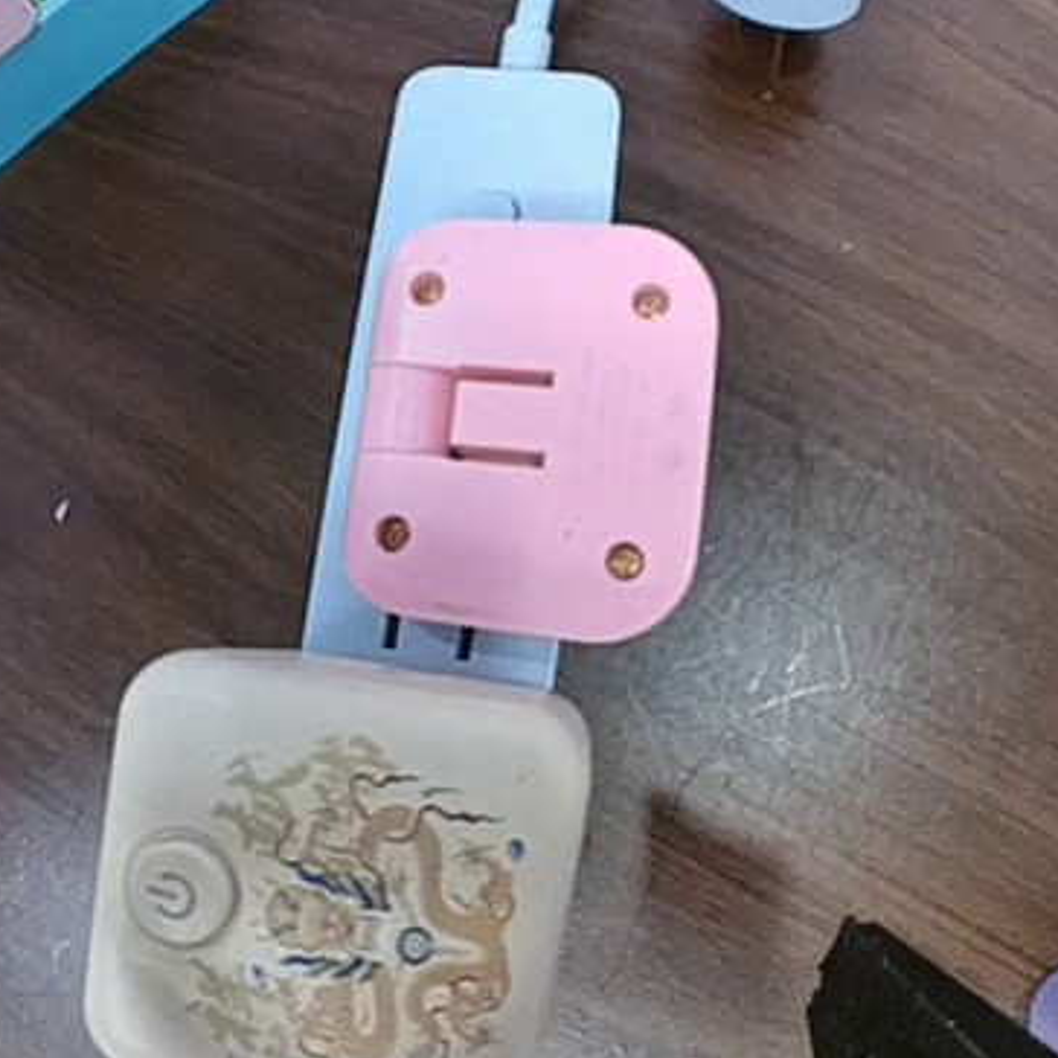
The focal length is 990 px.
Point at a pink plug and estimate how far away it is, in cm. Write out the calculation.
Position in the image: (544, 431)
Endpoints: (511, 633), (562, 220)
Span in the image = sqrt((562 - 511)**2 + (633 - 220)**2) = 416 px
True span ~ 6.5 cm
Depth = focal length * true span / span in the image = 990 * 6.5 / 416 = 15.5 cm
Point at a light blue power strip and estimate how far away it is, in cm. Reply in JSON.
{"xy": [495, 170], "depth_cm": 17.7}
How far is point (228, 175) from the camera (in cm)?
22.1
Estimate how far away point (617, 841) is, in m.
0.18
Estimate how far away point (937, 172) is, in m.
0.19
